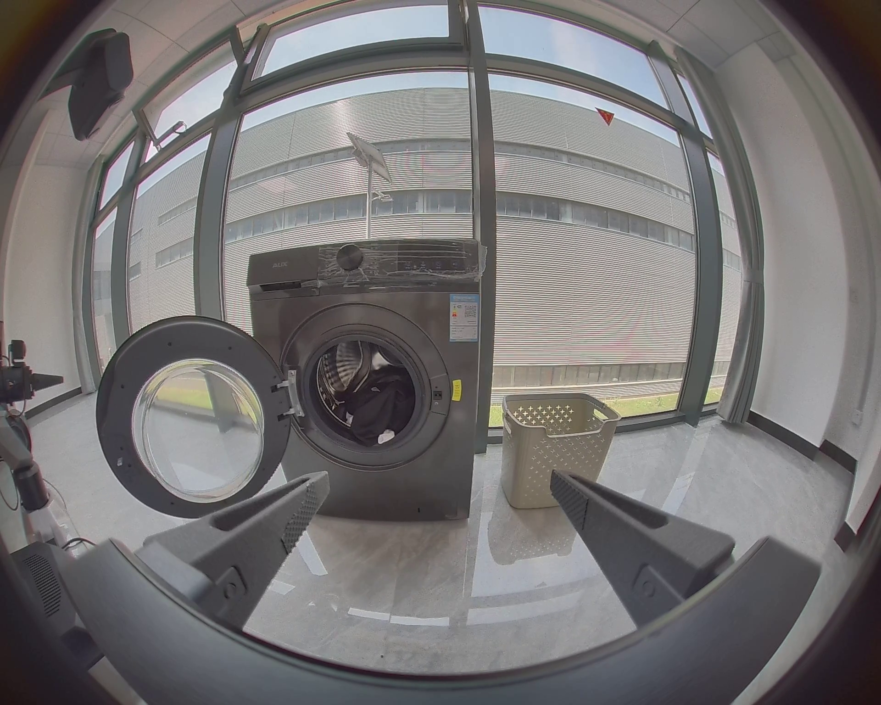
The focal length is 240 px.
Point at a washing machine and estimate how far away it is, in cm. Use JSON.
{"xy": [368, 329], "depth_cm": 54.3}
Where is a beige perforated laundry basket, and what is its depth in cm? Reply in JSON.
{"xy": [533, 432], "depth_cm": 64.0}
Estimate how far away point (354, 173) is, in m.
0.960
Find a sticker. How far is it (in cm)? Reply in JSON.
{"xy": [463, 304], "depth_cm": 53.3}
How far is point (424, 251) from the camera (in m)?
0.505
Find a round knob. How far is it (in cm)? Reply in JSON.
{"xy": [350, 255], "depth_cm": 48.9}
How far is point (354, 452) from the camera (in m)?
0.609
